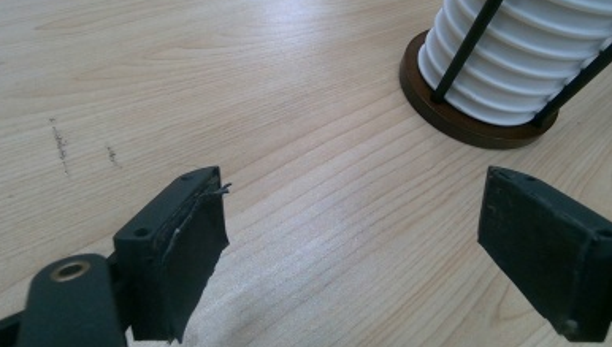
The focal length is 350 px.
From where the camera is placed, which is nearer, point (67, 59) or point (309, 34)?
point (67, 59)

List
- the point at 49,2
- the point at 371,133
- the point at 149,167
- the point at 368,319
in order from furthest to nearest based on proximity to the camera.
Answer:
the point at 49,2 > the point at 371,133 > the point at 149,167 > the point at 368,319

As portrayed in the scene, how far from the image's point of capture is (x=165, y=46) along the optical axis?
22.7 centimetres

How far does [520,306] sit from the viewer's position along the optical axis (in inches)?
6.26

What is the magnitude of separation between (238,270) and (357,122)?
0.361 feet

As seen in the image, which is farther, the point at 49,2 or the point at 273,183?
the point at 49,2

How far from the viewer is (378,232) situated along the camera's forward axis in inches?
6.78

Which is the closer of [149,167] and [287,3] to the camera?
[149,167]

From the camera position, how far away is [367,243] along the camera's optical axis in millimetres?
169

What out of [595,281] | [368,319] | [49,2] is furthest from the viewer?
[49,2]

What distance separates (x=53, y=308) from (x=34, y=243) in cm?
12.3

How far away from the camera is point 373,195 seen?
0.18 meters

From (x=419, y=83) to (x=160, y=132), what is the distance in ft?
0.52

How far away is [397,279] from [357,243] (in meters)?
0.03

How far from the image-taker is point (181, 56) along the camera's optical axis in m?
0.22

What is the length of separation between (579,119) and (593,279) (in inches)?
8.89

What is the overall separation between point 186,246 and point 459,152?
17.5cm

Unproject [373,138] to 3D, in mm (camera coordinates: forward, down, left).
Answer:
(204, -21, -40)

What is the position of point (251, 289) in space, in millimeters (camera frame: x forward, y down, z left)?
(152, 51, 24)

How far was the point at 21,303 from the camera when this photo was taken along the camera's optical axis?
0.459ft

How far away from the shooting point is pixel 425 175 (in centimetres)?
19.4

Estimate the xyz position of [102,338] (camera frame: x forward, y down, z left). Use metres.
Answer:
(0.051, 0.024, 0.030)

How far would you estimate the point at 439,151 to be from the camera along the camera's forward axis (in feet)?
0.67
